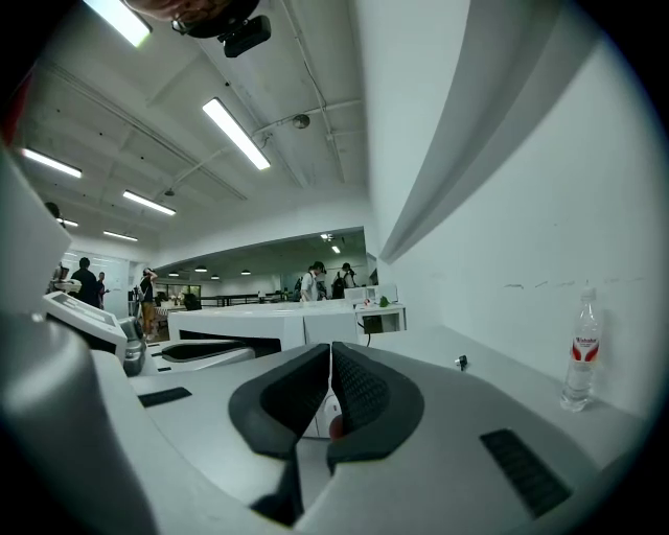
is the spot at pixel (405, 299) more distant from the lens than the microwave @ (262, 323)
yes
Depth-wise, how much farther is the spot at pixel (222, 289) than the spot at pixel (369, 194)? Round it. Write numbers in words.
one hundred eighty-one centimetres
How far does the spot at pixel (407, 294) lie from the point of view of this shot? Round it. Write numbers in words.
one hundred sixty-one centimetres
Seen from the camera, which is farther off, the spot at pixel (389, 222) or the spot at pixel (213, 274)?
the spot at pixel (213, 274)
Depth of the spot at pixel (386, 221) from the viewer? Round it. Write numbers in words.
one hundred forty-nine centimetres
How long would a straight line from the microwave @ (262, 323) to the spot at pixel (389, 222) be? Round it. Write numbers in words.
one hundred thirty-six centimetres
